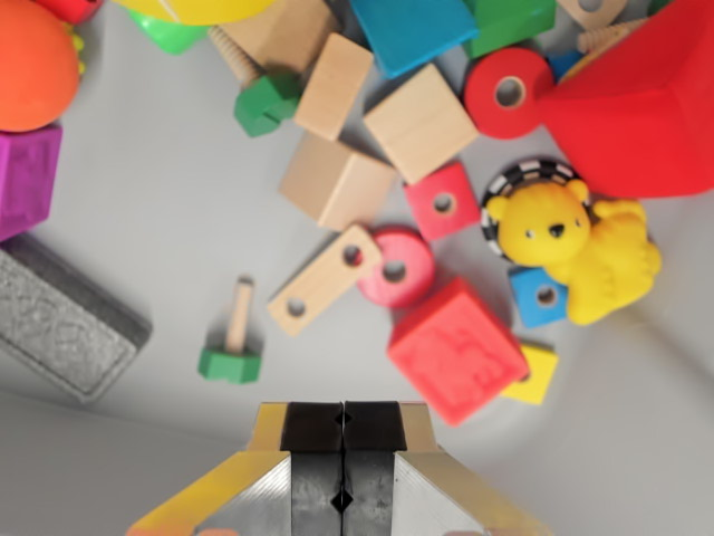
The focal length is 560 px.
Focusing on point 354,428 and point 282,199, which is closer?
point 354,428

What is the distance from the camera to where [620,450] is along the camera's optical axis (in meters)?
0.308

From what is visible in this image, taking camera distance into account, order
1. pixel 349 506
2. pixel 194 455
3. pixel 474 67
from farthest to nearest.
pixel 194 455
pixel 474 67
pixel 349 506

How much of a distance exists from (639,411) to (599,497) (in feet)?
0.168

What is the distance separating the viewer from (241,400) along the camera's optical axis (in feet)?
1.213

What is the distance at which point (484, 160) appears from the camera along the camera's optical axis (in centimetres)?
32.2

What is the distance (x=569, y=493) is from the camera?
1.053ft

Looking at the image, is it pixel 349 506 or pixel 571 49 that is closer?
pixel 349 506

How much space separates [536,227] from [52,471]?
0.293 metres

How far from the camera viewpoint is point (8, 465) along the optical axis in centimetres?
30.8

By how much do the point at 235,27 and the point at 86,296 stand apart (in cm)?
17.6

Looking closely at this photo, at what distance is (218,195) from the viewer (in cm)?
32.9

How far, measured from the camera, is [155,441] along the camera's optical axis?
0.358 metres

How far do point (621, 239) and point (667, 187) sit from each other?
0.121 ft

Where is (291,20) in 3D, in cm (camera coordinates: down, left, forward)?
(-12.3, 3.6, 28.0)

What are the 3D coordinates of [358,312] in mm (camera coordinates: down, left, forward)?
(26, 4, 351)

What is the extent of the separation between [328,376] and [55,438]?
0.538 feet

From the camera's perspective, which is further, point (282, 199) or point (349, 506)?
point (282, 199)

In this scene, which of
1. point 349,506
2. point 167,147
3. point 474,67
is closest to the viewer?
point 349,506

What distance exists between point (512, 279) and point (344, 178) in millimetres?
117

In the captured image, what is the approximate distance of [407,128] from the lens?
0.967 feet

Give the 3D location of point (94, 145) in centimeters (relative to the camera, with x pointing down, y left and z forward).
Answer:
(-7.0, 15.2, 31.9)

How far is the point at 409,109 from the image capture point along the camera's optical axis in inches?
11.48
